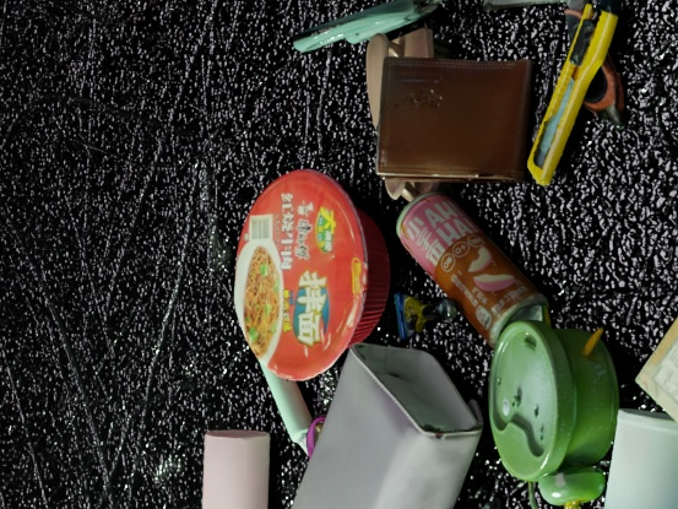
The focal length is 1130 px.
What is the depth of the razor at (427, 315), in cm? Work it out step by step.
Edges: (395, 315), (458, 315)
Actual size across the view ≈ 5.3 cm
Size in the image = 458 - 395 = 63 px
Depth = focal length * actual size / size in the image = 1130 * 5.3 / 63 = 95.1 cm
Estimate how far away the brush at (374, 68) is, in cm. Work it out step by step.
Edges: (401, 35), (405, 200)
Actual size across the view ≈ 14.1 cm
Size in the image = sqrt((405 - 401)^2 + (200 - 35)^2) = 165 px
Depth = focal length * actual size / size in the image = 1130 * 14.1 / 165 = 96.6 cm
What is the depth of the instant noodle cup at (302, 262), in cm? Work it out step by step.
Edges: (308, 170), (308, 379)
Actual size across the view ≈ 19.5 cm
Size in the image = 379 - 170 = 209 px
Depth = focal length * actual size / size in the image = 1130 * 19.5 / 209 = 105.4 cm
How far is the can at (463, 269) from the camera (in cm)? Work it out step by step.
Edges: (426, 194), (538, 320)
Actual size across the view ≈ 13.7 cm
Size in the image = sqrt((538 - 426)^2 + (320 - 194)^2) = 169 px
Depth = focal length * actual size / size in the image = 1130 * 13.7 / 169 = 91.6 cm
